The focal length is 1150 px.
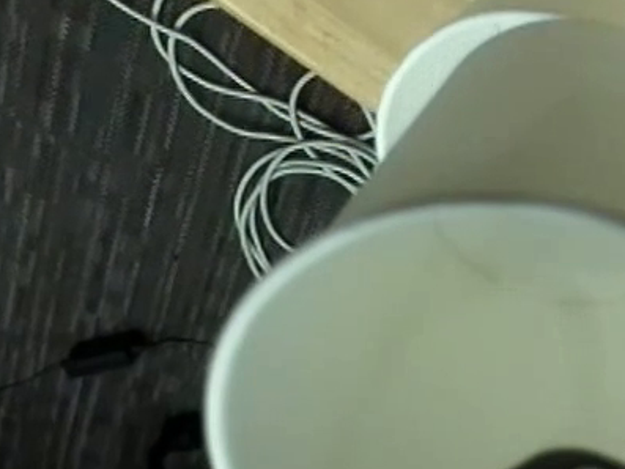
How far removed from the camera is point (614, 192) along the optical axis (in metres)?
0.139

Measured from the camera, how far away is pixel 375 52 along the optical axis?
0.382 m

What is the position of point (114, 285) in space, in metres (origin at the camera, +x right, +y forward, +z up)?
(-0.294, 1.870, -0.080)

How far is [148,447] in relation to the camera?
2050 millimetres

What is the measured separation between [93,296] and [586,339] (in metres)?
1.719

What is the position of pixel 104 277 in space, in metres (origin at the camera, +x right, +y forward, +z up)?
(-0.307, 1.868, -0.068)

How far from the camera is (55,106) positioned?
5.623 feet

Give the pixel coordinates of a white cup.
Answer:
(466,387)

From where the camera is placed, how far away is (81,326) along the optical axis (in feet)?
6.382

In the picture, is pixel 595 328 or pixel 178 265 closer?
pixel 595 328

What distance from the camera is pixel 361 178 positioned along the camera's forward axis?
1.588 metres

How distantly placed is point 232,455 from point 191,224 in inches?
62.71

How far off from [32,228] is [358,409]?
5.671 feet

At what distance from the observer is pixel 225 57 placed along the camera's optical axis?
1563 mm

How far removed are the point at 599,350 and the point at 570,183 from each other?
3.73 inches

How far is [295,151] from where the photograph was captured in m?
1.603
